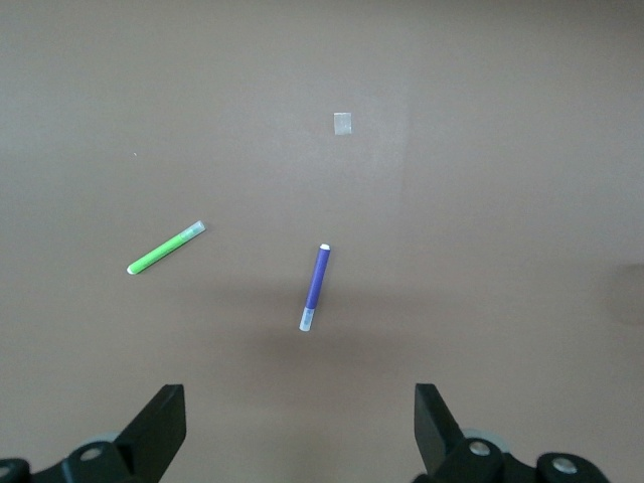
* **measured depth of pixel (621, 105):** 54 centimeters.
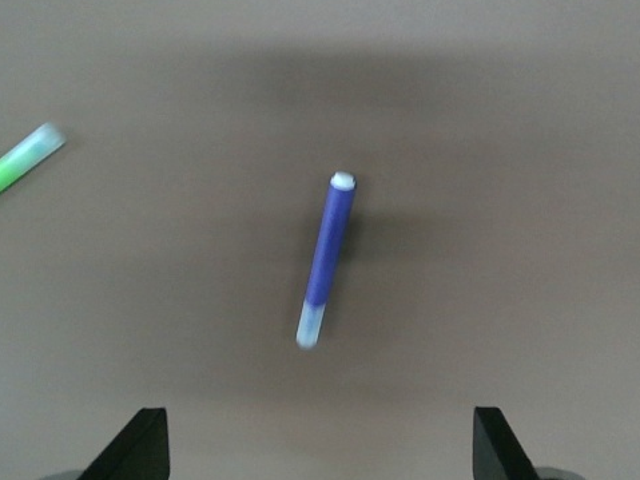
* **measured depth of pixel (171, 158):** 33 centimeters.
